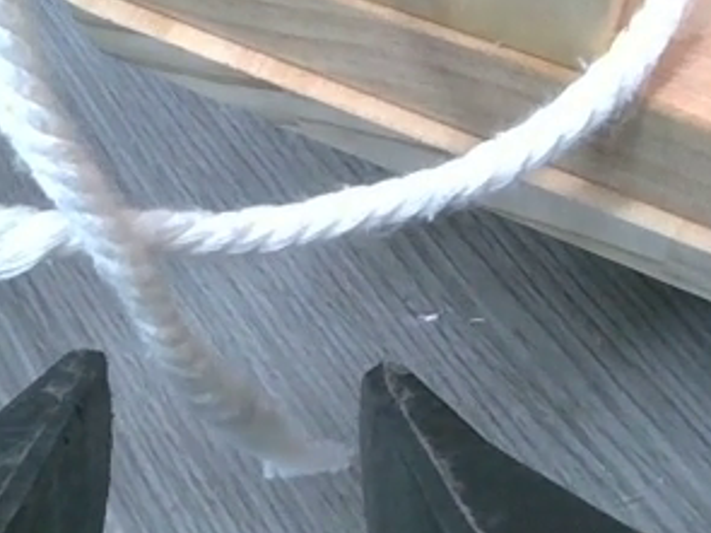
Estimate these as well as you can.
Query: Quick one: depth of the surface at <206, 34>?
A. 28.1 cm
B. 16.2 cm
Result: B
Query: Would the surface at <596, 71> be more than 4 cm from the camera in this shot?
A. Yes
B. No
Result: A
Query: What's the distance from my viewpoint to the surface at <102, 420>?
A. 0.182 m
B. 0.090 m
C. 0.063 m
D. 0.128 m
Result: D
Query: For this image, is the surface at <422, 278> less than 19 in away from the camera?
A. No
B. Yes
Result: B
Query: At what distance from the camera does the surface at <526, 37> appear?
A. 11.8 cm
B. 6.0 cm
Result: A
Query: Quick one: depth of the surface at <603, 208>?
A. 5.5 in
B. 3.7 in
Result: A
